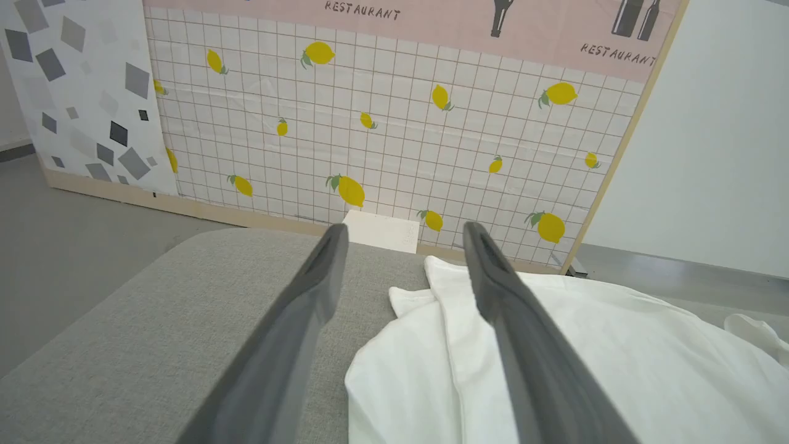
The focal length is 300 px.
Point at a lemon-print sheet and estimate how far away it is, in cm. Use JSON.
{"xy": [330, 121], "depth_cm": 82.8}
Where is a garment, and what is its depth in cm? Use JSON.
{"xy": [694, 386], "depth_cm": 25.5}
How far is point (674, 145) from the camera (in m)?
0.91
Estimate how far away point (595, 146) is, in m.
0.77
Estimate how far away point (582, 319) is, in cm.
32.3
